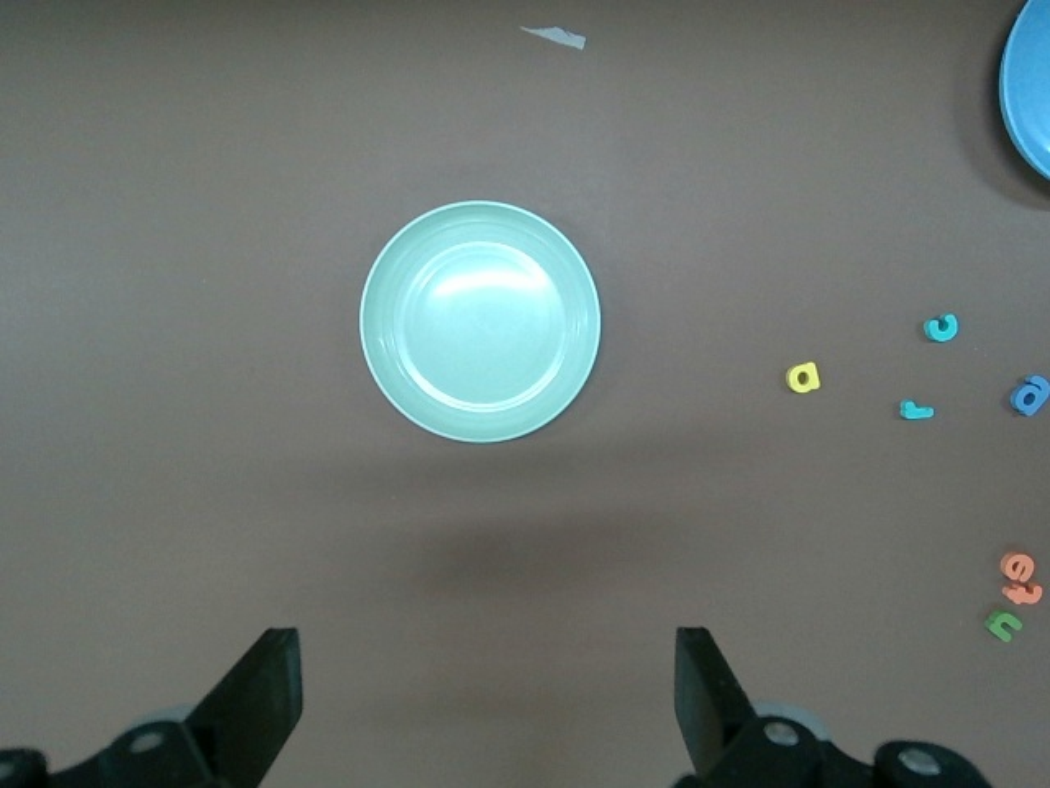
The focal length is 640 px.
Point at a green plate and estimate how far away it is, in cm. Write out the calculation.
Location: (479, 302)
Edges: (479, 202), (479, 442)
Size in pixels = 442 - 202 = 240 px
True size ~ 19.7 cm
Distance from the camera = focal length * true size / size in pixels = 640 * 19.7 / 240 = 52.5 cm
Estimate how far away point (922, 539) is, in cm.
57.1
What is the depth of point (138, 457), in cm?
55.9
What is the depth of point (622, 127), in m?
0.530
